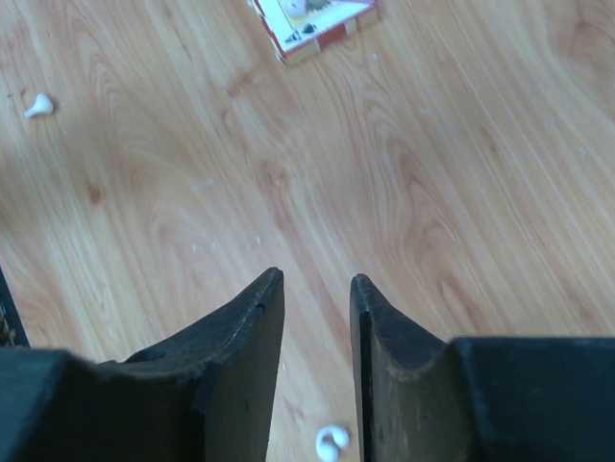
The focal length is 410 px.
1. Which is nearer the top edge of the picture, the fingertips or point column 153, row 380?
the fingertips
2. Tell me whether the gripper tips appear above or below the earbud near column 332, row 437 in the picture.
above
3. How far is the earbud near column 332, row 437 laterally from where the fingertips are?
6 millimeters right
